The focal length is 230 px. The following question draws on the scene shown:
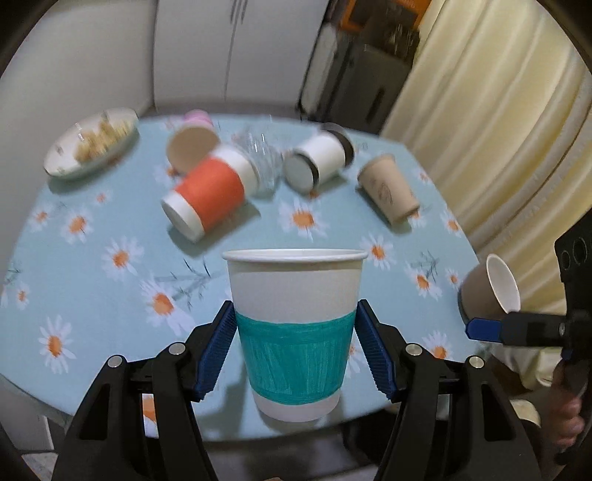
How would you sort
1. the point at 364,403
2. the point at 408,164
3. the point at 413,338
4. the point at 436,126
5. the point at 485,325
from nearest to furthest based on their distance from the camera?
the point at 485,325
the point at 364,403
the point at 413,338
the point at 408,164
the point at 436,126

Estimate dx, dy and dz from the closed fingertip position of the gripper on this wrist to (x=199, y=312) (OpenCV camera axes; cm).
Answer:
(-8.9, 2.4, 5.9)

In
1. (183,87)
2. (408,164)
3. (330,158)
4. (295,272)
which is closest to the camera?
(295,272)

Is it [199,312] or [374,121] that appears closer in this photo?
[199,312]

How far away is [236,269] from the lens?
0.092 meters

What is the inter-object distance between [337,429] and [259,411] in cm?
49.4

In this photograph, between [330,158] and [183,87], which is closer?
[330,158]

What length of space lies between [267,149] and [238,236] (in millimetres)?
107

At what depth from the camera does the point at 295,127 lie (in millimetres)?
419

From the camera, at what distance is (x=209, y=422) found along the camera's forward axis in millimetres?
136

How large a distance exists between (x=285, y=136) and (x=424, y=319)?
29.7cm

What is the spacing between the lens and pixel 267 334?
3.52 inches

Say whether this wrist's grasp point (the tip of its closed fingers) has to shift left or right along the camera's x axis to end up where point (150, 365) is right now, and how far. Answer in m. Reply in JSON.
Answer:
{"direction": "left", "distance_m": 0.056}

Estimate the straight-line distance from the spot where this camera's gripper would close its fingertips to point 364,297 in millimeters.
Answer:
132

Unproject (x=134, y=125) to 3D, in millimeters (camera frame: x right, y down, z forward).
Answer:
(-278, -209, 275)

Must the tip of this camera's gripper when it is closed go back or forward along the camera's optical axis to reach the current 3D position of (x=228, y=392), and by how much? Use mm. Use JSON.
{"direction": "forward", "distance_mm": 26}

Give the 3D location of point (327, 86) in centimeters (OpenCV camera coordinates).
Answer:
(16.5, -89.3, 103.8)

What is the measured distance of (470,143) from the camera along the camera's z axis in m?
0.682

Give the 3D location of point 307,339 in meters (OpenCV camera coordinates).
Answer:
(0.004, 0.037, 0.088)

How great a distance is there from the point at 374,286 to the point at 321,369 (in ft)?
0.574

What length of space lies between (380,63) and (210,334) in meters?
1.197

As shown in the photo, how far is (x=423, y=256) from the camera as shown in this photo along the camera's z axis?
299 mm

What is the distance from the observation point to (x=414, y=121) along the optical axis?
930mm

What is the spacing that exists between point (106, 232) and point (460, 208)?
112.1cm

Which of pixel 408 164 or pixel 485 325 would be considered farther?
pixel 408 164

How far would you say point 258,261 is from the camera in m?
0.084

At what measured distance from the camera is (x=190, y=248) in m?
0.222
